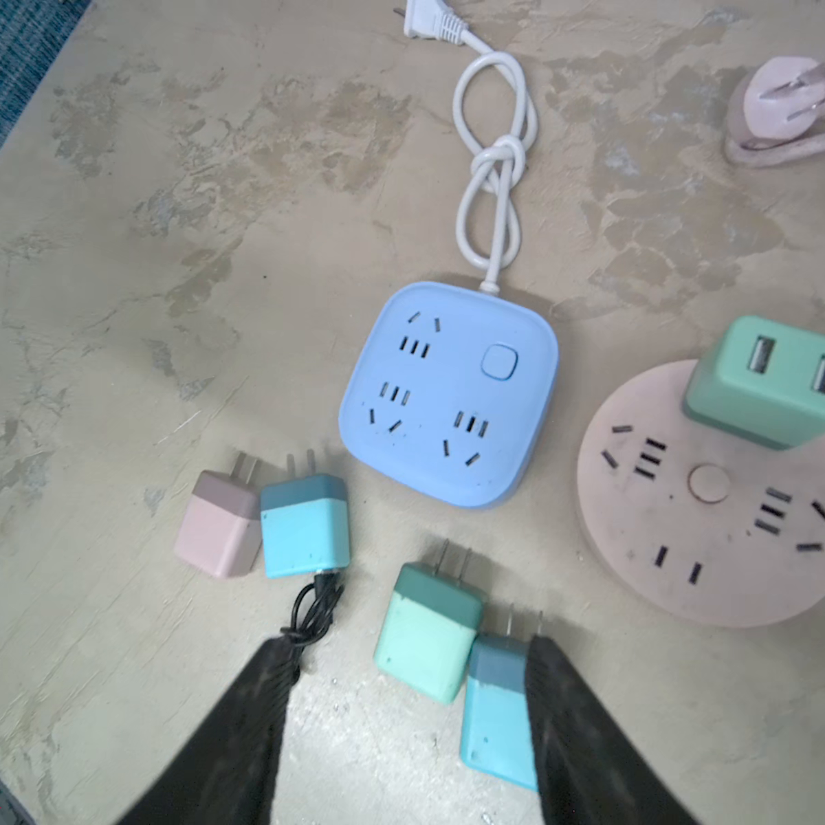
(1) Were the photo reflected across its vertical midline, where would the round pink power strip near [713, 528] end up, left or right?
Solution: left
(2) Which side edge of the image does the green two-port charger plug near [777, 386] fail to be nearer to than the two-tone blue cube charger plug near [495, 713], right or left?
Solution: left
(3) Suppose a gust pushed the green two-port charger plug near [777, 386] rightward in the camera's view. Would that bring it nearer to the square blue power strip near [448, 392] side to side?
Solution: no
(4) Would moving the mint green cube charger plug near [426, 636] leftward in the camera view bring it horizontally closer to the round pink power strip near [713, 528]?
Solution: no
